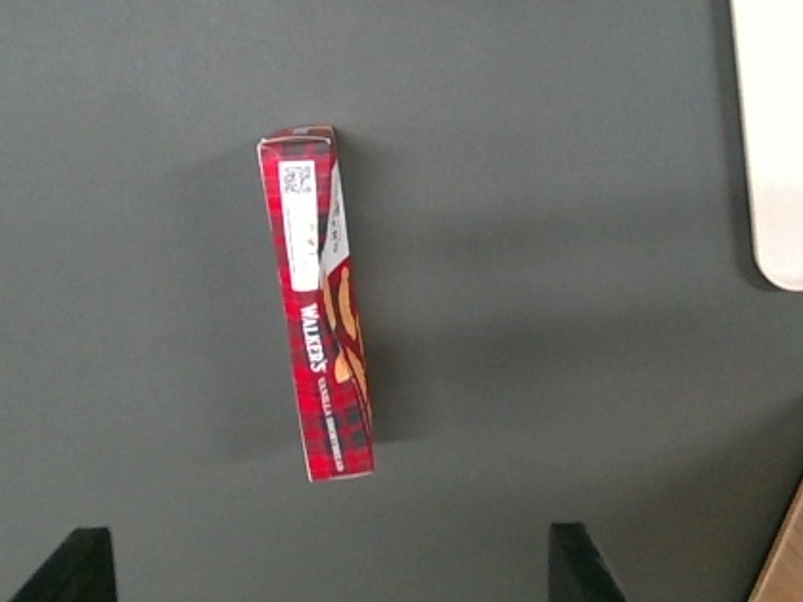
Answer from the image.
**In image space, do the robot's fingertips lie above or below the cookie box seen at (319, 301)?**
below

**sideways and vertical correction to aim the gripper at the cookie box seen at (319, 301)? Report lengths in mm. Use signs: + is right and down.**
(-22, -2)

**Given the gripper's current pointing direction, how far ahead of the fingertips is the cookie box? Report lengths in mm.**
272

